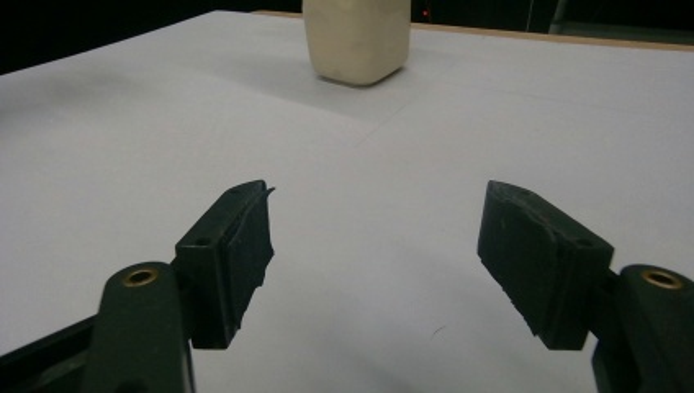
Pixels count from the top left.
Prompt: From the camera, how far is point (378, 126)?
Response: From where the picture was taken, point (378, 126) is about 273 mm away.

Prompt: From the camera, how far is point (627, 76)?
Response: From where the picture was taken, point (627, 76) is about 307 mm away.

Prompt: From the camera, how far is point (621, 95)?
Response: From where the picture was taken, point (621, 95) is about 280 mm away.

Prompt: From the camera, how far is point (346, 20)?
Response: From where the picture was taken, point (346, 20) is about 292 mm away.

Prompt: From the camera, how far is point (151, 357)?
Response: From where the picture was taken, point (151, 357) is about 49 mm away.

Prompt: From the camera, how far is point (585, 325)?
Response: From where the picture was taken, point (585, 325) is about 73 mm away.

